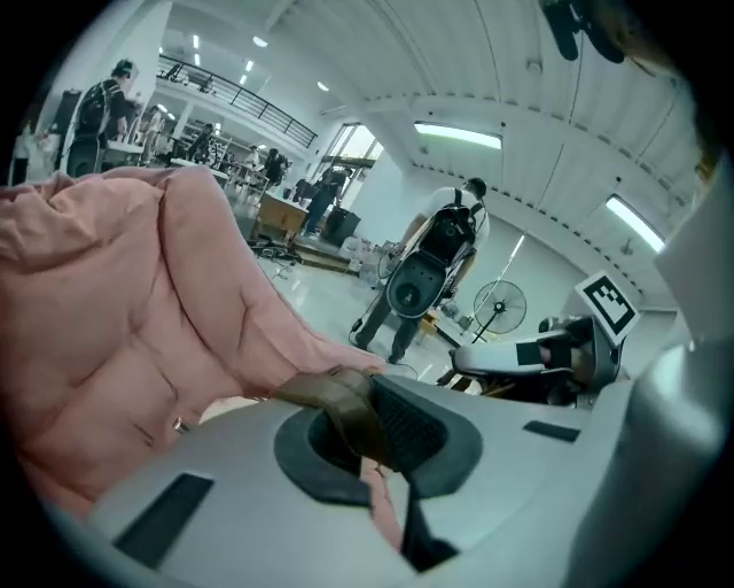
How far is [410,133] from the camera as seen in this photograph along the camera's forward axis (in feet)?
7.718

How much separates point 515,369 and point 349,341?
59.16 inches

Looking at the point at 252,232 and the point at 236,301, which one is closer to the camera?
the point at 236,301

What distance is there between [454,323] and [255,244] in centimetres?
342.1

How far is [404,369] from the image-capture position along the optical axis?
155.1 centimetres

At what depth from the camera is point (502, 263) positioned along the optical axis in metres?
2.680

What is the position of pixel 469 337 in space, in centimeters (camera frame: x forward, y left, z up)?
(276.3, -182.0, -78.3)

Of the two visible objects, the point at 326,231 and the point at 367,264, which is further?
the point at 326,231

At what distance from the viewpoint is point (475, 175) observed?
247.0 cm

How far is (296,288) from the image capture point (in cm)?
183.4

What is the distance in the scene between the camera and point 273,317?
354 millimetres

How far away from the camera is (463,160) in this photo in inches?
89.30

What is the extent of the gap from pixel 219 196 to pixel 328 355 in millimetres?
431

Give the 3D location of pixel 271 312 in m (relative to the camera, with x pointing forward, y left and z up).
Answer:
(0.353, 0.212, -0.044)

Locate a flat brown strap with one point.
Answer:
[343,402]

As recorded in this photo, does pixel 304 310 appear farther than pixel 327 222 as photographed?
No

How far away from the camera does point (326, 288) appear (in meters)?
2.273

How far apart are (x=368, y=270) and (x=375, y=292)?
1.557 feet
